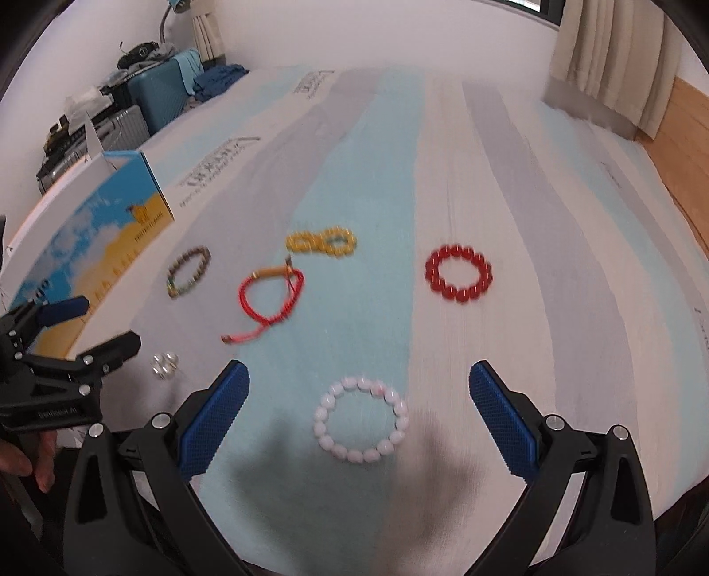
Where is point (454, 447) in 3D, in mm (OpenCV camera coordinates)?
(71, 122, 175)

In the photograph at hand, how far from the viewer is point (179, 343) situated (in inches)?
8.42

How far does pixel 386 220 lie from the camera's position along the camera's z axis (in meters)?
0.317

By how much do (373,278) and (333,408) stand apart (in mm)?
127

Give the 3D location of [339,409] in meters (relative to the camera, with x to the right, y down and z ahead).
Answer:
(-0.017, 0.093, 0.194)

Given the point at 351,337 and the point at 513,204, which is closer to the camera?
the point at 351,337

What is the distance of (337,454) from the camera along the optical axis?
0.171m

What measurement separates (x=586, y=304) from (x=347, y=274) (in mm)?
290

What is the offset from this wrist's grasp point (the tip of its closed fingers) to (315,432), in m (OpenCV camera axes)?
(-0.035, 0.070, 0.050)

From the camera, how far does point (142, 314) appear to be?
22.7 cm

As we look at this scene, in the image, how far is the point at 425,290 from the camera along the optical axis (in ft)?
0.839

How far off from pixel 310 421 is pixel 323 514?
0.076m

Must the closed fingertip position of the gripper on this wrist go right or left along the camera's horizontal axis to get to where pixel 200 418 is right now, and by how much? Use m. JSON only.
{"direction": "left", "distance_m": 0.052}

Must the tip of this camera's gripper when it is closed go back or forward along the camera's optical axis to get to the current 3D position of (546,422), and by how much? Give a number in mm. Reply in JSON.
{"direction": "back", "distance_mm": 67}

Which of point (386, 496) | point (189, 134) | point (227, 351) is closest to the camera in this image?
point (386, 496)

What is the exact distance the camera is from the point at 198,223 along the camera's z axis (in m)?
0.311

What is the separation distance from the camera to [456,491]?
154 millimetres

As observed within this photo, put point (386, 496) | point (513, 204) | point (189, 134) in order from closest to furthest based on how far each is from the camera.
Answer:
1. point (386, 496)
2. point (513, 204)
3. point (189, 134)

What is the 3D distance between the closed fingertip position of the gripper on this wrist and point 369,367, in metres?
0.088

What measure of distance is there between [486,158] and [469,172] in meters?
0.096

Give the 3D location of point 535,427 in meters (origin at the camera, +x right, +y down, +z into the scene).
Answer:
(0.052, 0.042, 0.062)

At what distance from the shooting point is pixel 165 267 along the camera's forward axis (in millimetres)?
264

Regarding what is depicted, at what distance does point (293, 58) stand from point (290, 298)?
3.807 ft

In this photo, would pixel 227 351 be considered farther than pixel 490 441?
Yes

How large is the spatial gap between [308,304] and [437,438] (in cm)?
16.0

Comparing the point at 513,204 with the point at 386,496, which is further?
the point at 513,204

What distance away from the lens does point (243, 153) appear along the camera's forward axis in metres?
0.445
